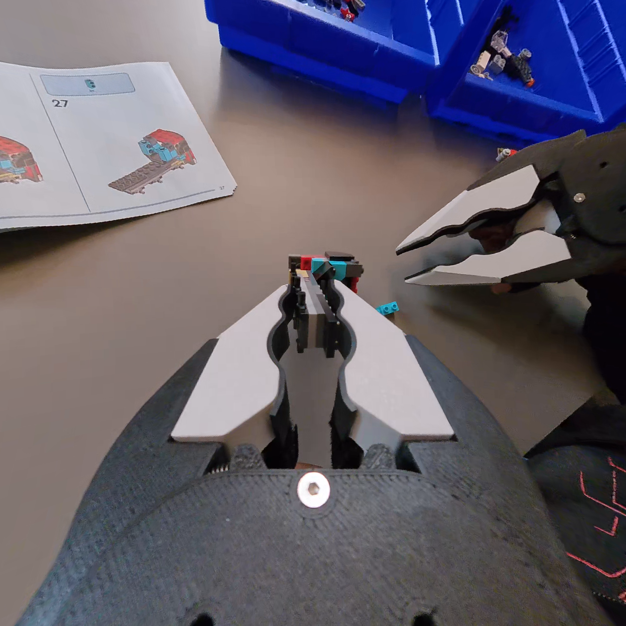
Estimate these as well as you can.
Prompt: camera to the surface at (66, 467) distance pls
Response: 141 millimeters

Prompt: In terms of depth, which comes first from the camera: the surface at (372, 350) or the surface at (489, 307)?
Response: the surface at (372, 350)

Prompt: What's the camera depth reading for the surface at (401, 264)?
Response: 238 millimeters

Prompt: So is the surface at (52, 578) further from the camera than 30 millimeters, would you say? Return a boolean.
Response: true

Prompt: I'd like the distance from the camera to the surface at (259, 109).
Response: 236 millimeters

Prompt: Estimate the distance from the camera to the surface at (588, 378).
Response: 268 millimeters

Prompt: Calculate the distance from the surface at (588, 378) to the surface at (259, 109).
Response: 414 millimeters

